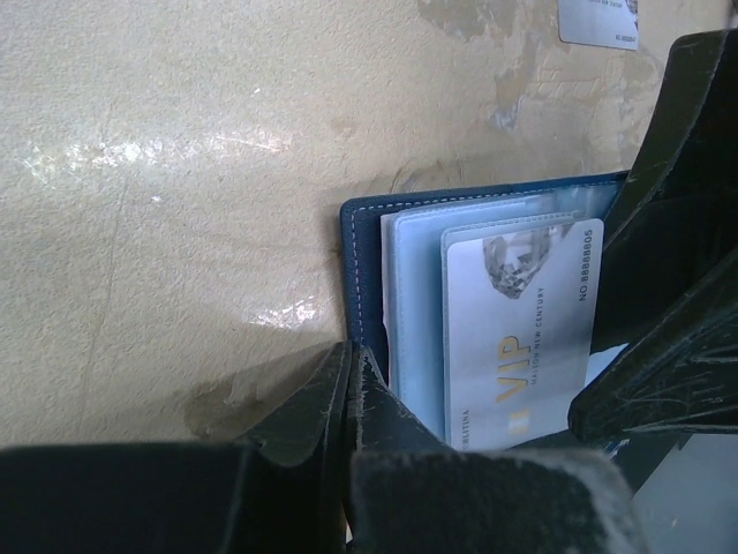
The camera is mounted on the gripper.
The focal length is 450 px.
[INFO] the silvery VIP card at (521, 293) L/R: right
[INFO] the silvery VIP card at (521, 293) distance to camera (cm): 14.0
